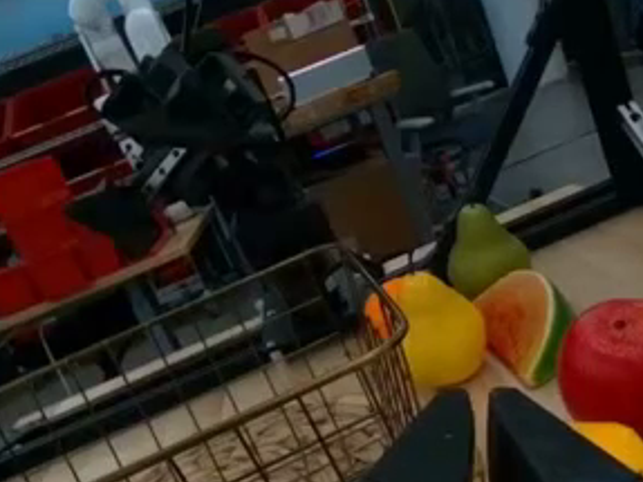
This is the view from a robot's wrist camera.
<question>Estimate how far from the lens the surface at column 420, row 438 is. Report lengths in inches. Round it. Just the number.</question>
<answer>3</answer>
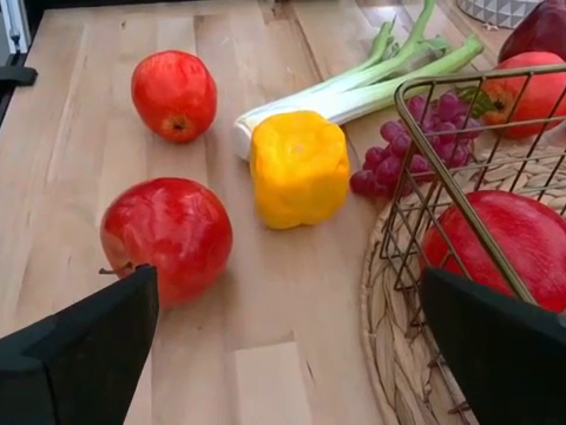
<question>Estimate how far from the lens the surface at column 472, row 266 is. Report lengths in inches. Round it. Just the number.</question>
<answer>8</answer>
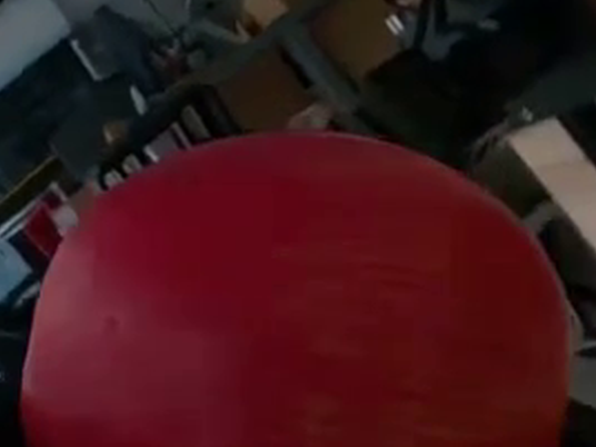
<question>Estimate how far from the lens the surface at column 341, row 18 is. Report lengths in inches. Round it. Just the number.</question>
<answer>92</answer>
